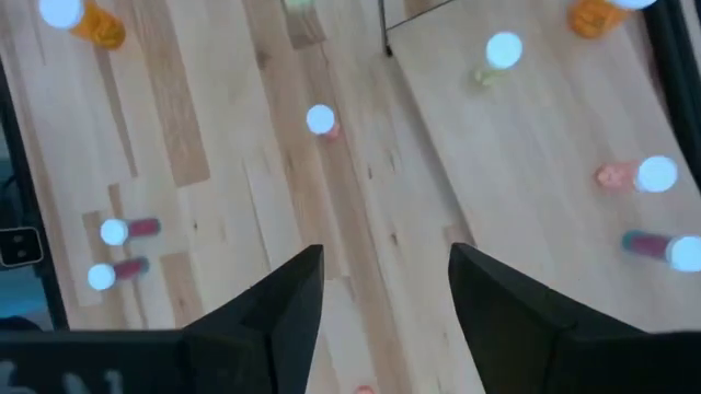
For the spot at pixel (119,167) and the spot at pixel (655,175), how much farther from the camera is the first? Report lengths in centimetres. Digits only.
16.8
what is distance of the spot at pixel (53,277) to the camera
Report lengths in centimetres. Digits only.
43.8
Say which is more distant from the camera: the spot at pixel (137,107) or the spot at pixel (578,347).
spot at pixel (137,107)
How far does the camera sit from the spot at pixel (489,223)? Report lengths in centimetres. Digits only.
33.7
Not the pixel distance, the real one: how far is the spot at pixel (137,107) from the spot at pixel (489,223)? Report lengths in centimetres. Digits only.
42.0
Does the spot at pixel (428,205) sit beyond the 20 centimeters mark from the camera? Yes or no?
yes
